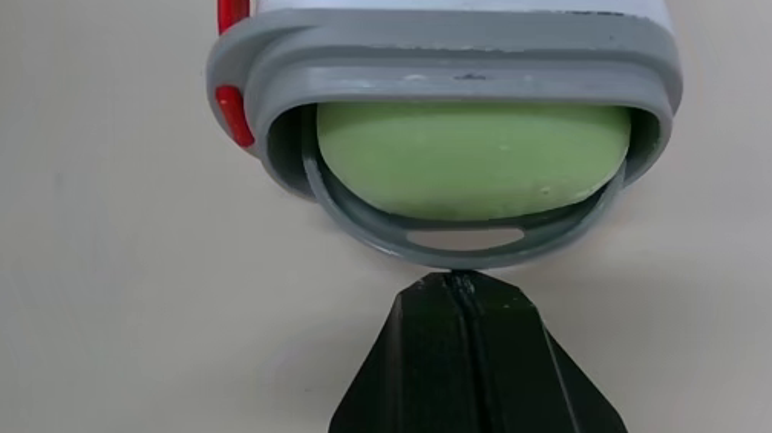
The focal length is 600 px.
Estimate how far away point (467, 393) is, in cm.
6.3
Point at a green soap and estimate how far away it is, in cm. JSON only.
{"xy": [423, 161], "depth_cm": 8.9}
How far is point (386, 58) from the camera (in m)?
0.083
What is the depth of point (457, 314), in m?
0.078
